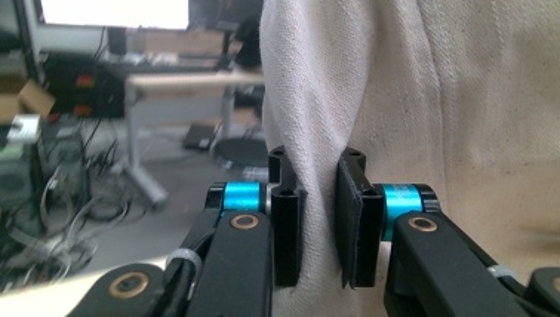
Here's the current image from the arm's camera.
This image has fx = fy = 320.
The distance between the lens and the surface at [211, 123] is 2.5 m.
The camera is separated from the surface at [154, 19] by 1.5 m.
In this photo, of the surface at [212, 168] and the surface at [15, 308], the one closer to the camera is the surface at [15, 308].
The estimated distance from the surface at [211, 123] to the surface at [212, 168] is 0.6 m.
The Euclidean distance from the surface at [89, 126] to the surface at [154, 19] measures 1.2 m.
